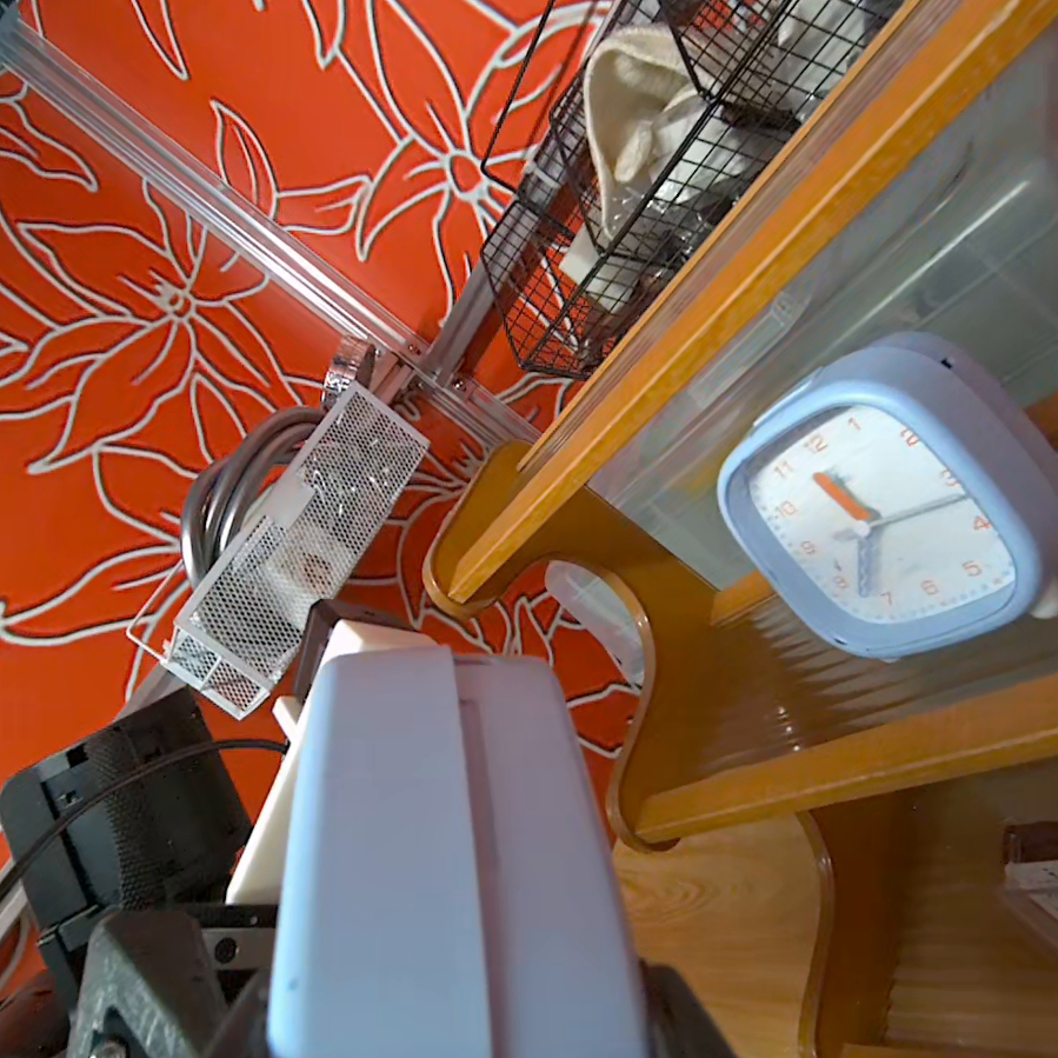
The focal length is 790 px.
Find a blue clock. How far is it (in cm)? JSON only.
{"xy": [893, 488], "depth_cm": 25.3}
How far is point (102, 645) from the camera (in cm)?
68.9
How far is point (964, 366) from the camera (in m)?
0.239
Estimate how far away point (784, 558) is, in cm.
29.7
